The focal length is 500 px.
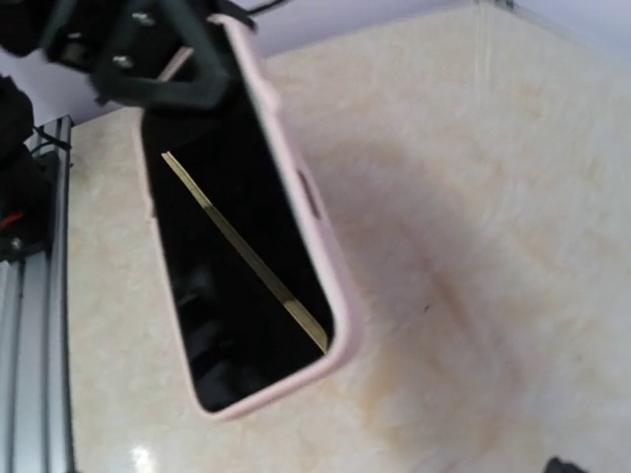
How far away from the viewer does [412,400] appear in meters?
0.309

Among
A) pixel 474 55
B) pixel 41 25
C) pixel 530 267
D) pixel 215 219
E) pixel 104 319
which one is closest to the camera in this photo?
pixel 215 219

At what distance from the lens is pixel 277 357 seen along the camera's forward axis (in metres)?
0.147

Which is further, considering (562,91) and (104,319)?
(562,91)

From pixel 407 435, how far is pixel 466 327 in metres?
0.091

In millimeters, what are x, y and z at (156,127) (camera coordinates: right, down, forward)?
(-69, -49, 215)

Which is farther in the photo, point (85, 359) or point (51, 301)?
point (51, 301)

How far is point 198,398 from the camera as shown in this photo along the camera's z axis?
6.47 inches

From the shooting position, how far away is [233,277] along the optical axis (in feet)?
0.550

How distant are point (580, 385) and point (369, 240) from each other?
19.9 centimetres

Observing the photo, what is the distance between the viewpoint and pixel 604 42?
2.060ft

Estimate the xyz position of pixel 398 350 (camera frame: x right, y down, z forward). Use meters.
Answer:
(0.060, 0.078, 0.338)

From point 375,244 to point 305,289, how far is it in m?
0.274

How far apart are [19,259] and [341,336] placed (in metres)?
0.455

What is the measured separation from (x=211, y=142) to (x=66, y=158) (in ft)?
1.656

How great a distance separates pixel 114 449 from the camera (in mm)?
310

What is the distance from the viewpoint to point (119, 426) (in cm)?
32.3

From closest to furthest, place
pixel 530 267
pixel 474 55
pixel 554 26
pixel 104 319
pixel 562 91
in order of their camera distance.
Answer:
pixel 530 267 < pixel 104 319 < pixel 562 91 < pixel 474 55 < pixel 554 26

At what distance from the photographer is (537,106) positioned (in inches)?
20.69

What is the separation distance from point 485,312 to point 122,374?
0.270 metres

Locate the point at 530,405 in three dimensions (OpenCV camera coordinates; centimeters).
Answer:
(13.8, 10.6, 29.2)

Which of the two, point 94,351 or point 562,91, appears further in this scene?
point 562,91

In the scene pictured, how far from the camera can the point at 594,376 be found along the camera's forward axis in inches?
11.67
